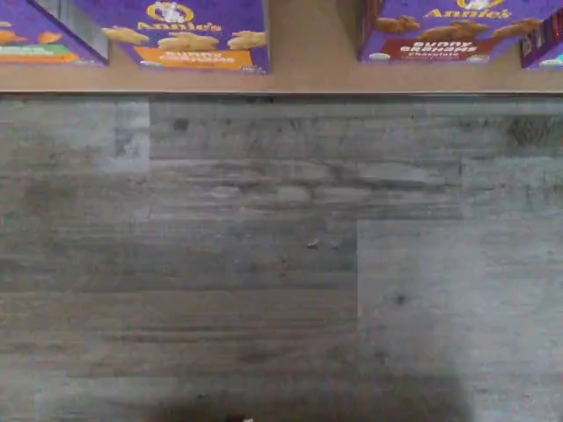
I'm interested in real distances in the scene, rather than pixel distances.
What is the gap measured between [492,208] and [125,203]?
439 mm

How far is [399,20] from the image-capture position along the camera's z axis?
0.441 m

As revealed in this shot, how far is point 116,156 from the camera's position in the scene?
0.637 metres

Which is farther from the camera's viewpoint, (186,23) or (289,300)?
(289,300)

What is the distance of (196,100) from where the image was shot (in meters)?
0.637

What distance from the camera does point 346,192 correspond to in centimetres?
63.8

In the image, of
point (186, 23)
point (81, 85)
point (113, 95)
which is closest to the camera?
point (186, 23)

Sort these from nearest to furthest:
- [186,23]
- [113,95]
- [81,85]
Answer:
[186,23] < [81,85] < [113,95]

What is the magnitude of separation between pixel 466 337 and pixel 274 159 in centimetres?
31.3

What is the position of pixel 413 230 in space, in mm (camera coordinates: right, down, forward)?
(149, 12, 637)

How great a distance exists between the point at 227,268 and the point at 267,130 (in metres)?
0.173

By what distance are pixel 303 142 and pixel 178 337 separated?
0.278m

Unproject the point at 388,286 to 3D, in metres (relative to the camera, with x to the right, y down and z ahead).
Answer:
(0.119, 0.079, 0.638)

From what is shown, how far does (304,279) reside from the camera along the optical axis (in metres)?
0.638

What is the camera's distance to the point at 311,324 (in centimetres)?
63.8

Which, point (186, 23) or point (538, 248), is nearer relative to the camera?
point (186, 23)

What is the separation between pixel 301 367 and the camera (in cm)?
63.8

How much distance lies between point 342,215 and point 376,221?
0.134 ft

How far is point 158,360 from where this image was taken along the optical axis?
637 millimetres

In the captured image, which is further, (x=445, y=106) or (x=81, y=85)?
(x=445, y=106)

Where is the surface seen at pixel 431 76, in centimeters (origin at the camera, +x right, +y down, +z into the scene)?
(15.2, -15.3, 56.7)

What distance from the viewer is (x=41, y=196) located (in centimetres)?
63.7

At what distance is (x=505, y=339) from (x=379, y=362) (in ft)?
0.500
